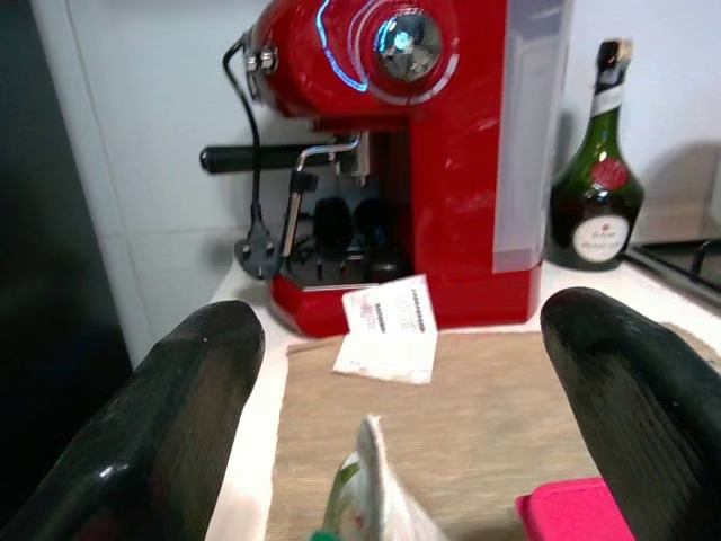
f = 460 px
nearer item, pixel (399,384) vs pixel (79,59) = Pixel (399,384).
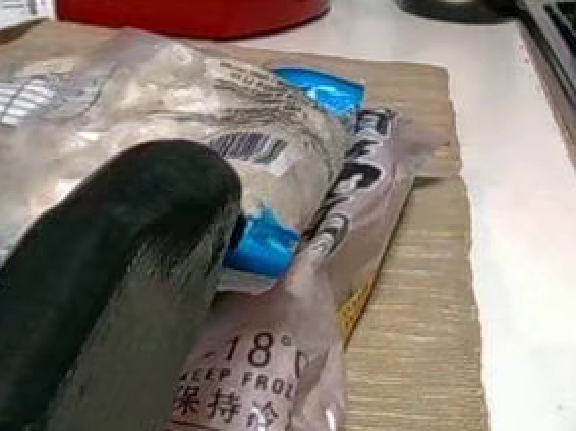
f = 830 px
nearer item, pixel (434,314) vs pixel (80,141) = Pixel (80,141).
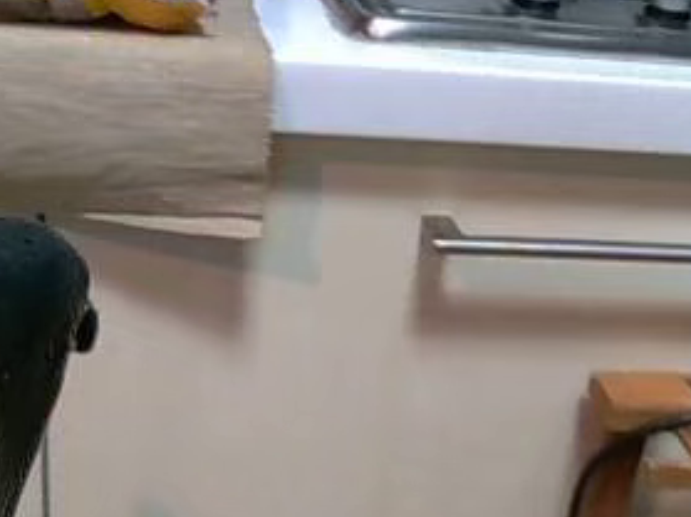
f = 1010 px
nearer item, pixel (58,377) vs pixel (412,404) = Pixel (58,377).
